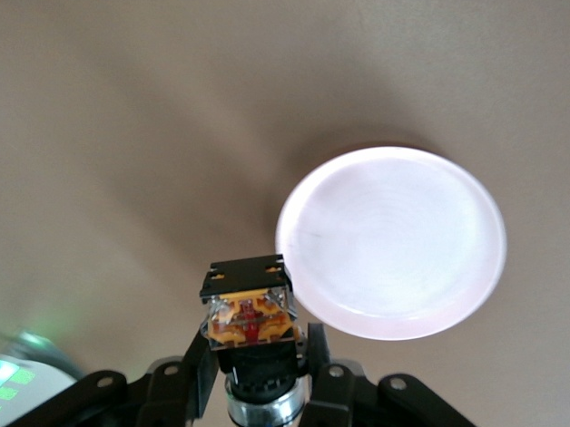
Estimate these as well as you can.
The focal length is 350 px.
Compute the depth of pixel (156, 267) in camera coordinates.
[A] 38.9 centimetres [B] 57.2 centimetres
A
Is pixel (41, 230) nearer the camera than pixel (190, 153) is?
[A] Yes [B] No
B
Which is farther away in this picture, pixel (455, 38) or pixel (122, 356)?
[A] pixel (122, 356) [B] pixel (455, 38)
A
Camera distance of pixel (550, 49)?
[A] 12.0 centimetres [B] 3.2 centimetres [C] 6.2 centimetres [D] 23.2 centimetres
D
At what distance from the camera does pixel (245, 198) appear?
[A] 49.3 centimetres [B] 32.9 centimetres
B
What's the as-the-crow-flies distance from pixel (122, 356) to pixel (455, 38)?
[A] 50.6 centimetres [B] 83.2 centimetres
A
